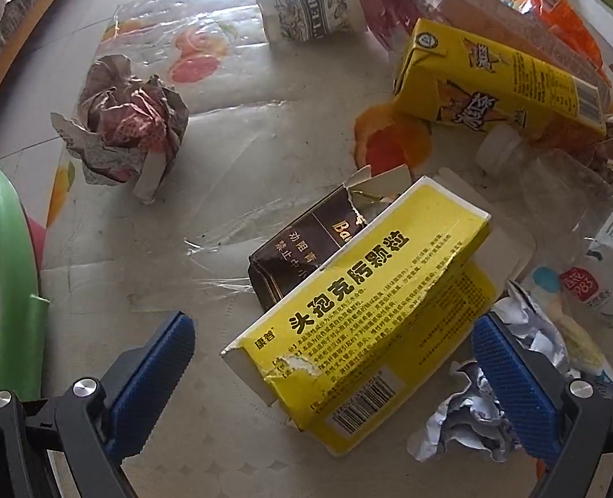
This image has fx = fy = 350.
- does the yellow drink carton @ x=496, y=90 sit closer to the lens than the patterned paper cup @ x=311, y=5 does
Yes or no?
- Yes
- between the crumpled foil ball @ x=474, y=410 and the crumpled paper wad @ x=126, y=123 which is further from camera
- The crumpled paper wad, it's more distant.
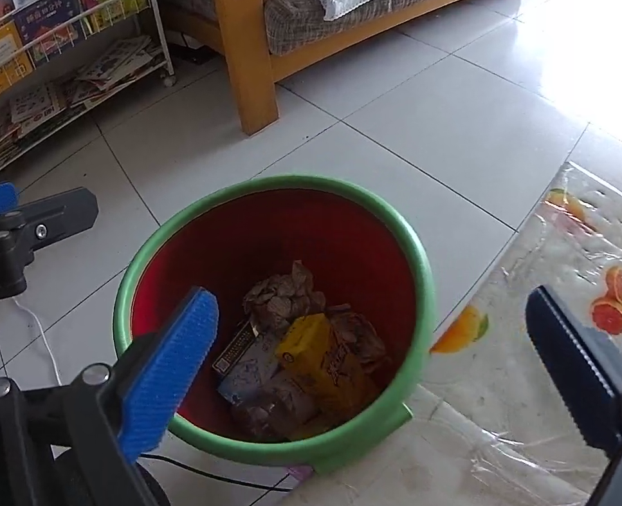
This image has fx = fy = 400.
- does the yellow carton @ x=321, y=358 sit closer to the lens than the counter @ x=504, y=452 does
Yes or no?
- No
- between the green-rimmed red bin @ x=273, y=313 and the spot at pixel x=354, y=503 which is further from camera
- The green-rimmed red bin @ x=273, y=313, it's more distant.
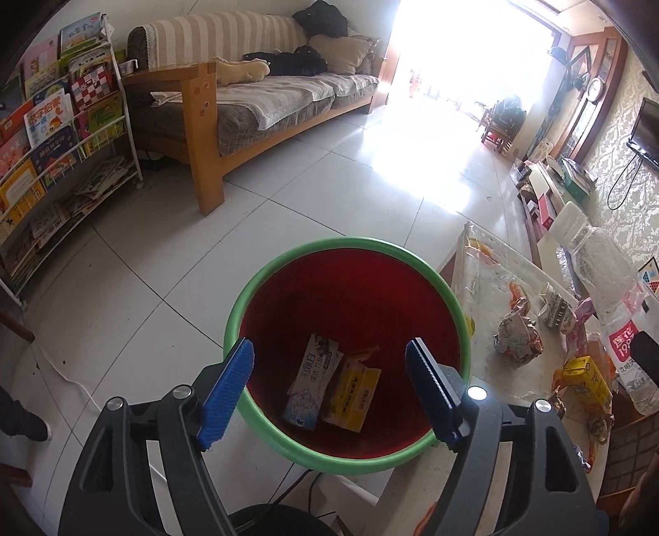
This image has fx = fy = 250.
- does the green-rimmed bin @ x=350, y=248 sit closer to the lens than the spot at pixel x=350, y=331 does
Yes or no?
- Yes
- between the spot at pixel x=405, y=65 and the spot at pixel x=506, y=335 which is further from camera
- The spot at pixel x=405, y=65, it's more distant.
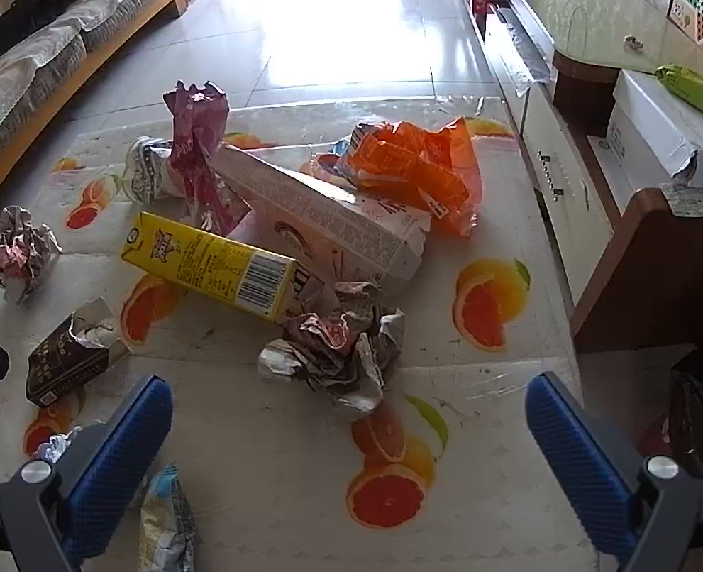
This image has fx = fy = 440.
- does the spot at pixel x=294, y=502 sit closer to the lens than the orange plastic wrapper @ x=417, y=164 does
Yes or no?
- Yes
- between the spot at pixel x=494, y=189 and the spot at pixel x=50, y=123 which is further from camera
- The spot at pixel x=50, y=123, it's more distant.
